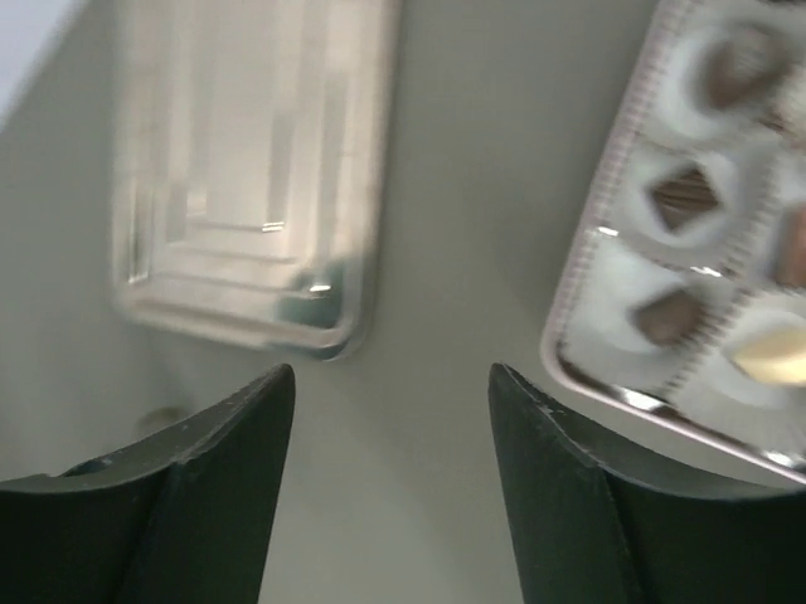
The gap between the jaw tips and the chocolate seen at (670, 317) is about 16 cm.
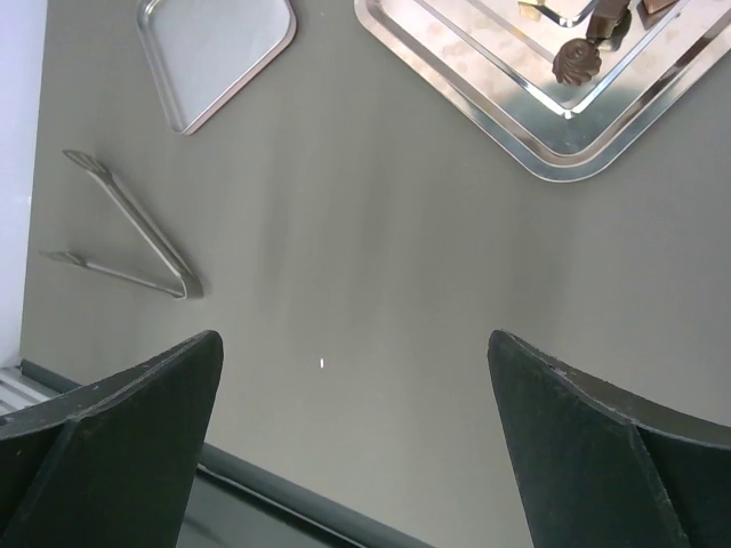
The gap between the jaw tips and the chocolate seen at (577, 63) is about 25 cm.
